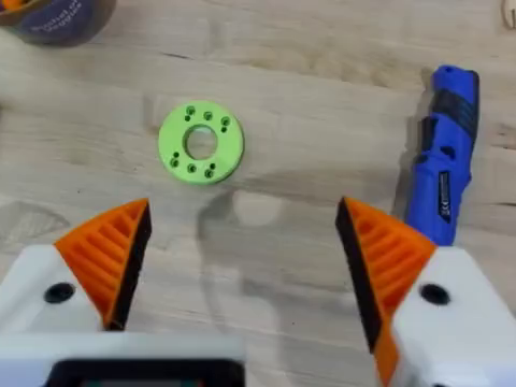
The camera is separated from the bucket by 0.376 metres.
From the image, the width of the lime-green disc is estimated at 0.089 metres.
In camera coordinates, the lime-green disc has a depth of 0.410 metres.
